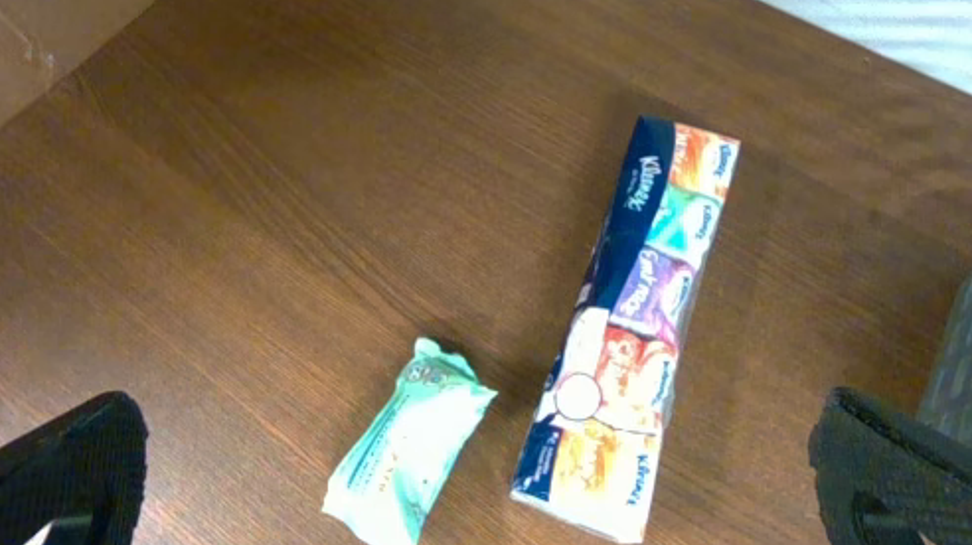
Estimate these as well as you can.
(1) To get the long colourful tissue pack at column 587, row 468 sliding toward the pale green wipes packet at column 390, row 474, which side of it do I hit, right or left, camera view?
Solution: right
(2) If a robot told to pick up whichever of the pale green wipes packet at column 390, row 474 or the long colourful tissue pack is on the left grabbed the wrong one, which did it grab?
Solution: the long colourful tissue pack
